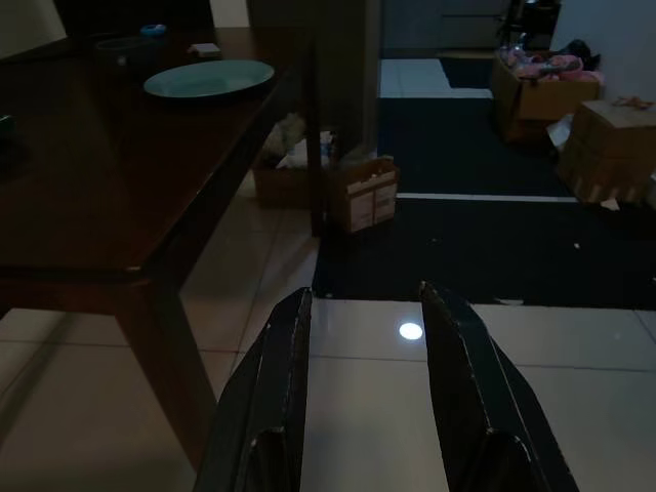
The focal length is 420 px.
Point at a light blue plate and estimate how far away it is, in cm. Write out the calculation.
Pixel: (203, 79)
Endpoints: (143, 87), (274, 70)
Size in the image = sqrt((274 - 143)**2 + (87 - 70)**2) = 132 px
Actual size ~ 21.5 cm
Depth = focal length * actual size / size in the image = 420 * 21.5 / 132 = 68.4 cm
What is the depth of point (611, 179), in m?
1.528
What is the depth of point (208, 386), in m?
0.487
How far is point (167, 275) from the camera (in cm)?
36.9
